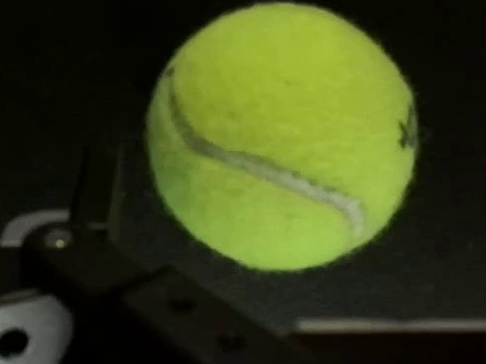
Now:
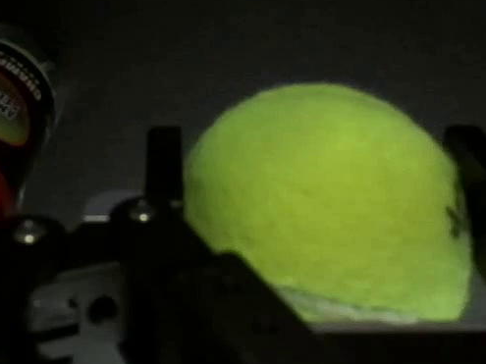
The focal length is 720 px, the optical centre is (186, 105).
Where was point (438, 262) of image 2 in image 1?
moved
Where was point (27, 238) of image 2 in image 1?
on the gripper
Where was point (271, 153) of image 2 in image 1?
moved
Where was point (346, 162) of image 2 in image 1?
moved
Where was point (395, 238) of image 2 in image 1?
moved
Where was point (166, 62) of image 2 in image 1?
out of view
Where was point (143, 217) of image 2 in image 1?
on the gripper
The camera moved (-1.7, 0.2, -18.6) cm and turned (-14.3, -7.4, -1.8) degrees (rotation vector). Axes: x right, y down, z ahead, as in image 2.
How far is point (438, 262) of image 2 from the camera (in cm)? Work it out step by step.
Match in image 1: it moved, so can't triangulate
Estimated depth ≈ 14.3 cm
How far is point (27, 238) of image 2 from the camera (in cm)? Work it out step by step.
Match in image 1: it moves with the camera, so can't triangulate
Estimated depth ≈ 11.2 cm
